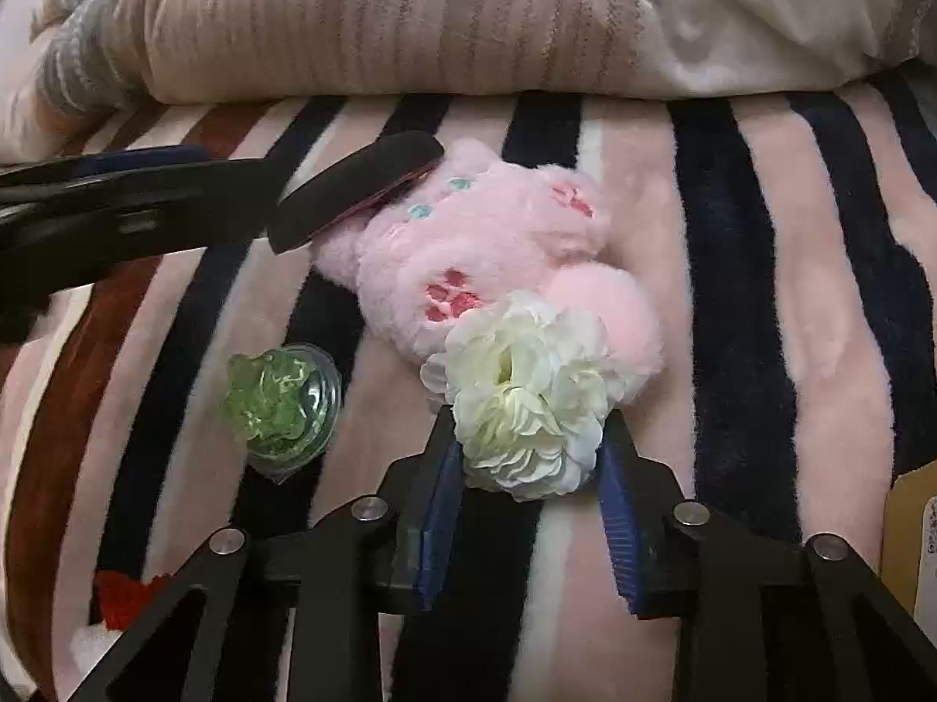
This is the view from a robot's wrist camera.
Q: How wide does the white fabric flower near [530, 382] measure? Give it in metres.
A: 0.038 m
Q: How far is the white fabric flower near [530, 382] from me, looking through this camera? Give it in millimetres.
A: 103 mm
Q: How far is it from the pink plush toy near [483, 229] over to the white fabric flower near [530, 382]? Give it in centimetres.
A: 4.5 cm
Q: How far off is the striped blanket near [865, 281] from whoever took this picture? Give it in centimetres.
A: 13.9 cm
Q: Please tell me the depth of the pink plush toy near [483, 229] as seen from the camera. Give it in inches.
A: 4.9 in
